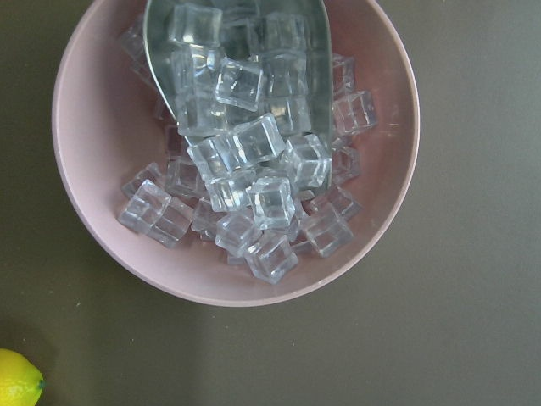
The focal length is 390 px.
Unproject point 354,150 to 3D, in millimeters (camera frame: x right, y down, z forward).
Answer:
(59, -37, 274)

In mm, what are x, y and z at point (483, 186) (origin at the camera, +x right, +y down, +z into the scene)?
(173, -13, 318)

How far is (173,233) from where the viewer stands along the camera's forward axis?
254 mm

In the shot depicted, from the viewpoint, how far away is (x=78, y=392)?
324 mm

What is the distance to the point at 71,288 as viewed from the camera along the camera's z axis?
1.038 ft

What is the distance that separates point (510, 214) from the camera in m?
0.320

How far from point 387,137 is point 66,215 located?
9.84 inches

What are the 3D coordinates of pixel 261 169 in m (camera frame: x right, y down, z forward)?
(-0.005, -0.020, 0.230)

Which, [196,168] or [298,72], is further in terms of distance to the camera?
[196,168]

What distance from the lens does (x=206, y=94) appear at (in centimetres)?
22.2

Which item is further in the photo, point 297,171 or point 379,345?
point 379,345

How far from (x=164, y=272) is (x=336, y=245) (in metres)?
0.105

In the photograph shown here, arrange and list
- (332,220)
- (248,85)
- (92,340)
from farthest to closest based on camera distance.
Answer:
(92,340)
(332,220)
(248,85)

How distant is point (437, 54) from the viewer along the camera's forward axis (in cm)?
30.8

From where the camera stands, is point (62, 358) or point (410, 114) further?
point (62, 358)

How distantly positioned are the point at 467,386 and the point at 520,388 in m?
0.046

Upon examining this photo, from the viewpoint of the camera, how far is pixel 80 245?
314 millimetres

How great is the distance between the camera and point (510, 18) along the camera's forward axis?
0.307 m

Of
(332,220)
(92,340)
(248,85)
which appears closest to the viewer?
(248,85)

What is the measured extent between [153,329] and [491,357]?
28.4cm

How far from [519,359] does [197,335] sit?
27.2 centimetres

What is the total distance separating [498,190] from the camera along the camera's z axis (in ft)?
1.043

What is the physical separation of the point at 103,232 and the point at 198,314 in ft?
0.422
